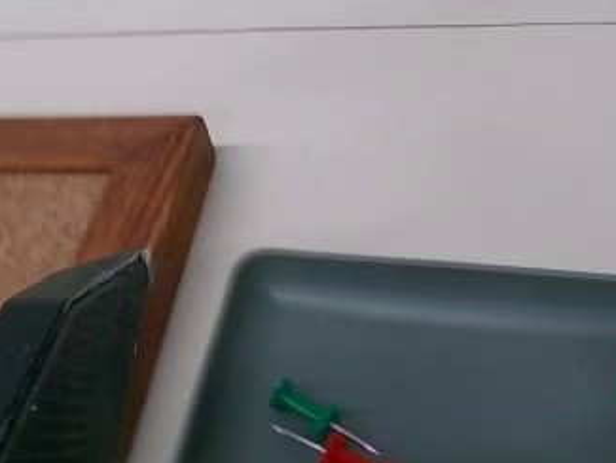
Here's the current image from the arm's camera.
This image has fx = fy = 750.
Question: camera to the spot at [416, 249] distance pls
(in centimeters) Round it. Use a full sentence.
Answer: The z-distance from the camera to the spot at [416, 249] is 17 centimeters.

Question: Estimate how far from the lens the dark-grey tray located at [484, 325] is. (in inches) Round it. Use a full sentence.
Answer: The estimated depth of the dark-grey tray located at [484, 325] from the camera is 6 inches.

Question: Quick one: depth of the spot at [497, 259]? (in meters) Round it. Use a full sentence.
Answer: The distance from the camera to the spot at [497, 259] is 0.17 meters.

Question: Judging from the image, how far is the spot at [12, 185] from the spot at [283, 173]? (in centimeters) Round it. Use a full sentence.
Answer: A straight line from the spot at [12, 185] to the spot at [283, 173] would be 7 centimeters long.

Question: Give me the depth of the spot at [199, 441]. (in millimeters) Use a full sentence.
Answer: The range from the camera to the spot at [199, 441] is 144 millimeters.

